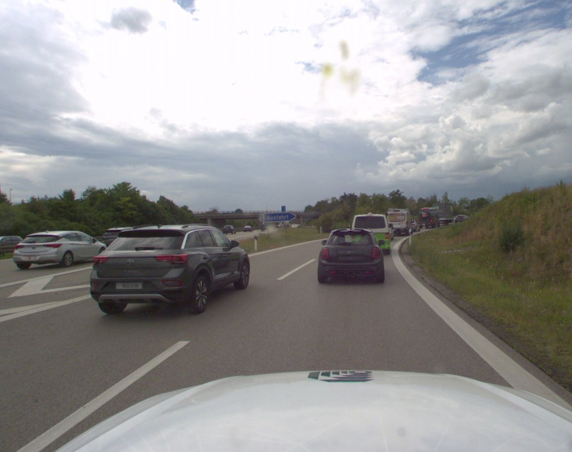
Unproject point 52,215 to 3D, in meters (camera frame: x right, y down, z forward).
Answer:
(-37.46, -1.65, 69.56)

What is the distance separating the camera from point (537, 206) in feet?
57.5

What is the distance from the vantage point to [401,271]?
12.0 meters

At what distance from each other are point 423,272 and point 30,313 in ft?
32.5

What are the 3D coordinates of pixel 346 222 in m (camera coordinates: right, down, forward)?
(12.09, -0.73, 74.66)

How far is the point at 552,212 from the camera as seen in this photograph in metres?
15.4

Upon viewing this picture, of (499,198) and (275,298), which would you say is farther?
(499,198)

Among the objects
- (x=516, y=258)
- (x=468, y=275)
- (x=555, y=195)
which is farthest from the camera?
(x=555, y=195)

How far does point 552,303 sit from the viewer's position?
6240 mm

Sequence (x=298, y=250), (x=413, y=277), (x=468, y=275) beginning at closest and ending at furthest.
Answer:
1. (x=468, y=275)
2. (x=413, y=277)
3. (x=298, y=250)

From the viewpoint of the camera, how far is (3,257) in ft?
46.8

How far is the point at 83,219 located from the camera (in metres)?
71.6

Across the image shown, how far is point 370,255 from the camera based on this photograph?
31.8ft

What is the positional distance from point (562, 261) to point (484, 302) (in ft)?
19.6

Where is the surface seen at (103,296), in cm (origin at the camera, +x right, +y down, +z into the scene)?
(-254, 99, 598)

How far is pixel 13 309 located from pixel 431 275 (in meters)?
9.87

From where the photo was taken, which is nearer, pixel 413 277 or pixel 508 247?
pixel 413 277

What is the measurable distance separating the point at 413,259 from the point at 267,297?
31.0 feet

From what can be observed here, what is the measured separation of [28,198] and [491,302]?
7386cm

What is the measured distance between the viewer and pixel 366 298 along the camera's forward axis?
7.78 m

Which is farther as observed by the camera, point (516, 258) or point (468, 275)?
point (516, 258)

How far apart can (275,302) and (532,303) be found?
4.73 m

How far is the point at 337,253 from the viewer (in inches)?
386
